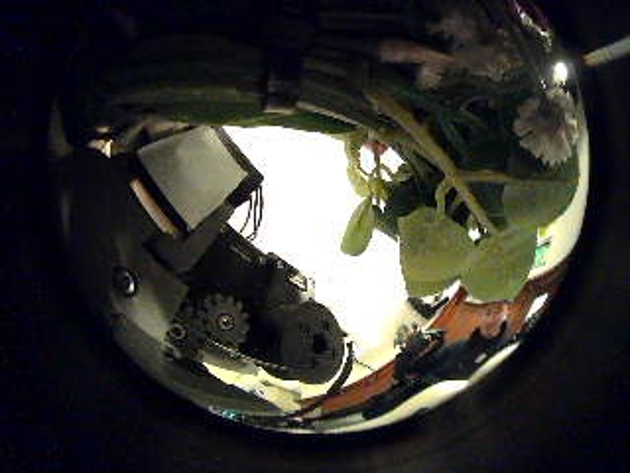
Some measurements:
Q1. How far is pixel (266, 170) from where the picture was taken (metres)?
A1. 1.29

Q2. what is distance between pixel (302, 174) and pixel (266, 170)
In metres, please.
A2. 0.32

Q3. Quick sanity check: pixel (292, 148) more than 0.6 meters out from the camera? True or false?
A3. true

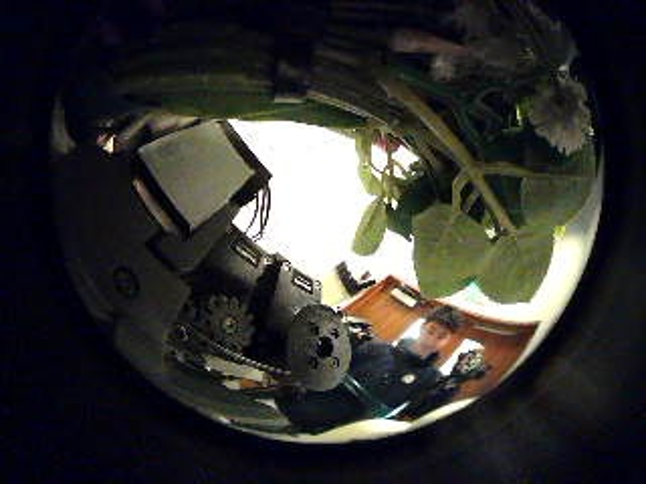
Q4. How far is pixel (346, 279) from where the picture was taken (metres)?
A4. 1.07

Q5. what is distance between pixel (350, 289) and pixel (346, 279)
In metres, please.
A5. 0.13

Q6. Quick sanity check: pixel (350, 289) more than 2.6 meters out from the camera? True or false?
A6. false

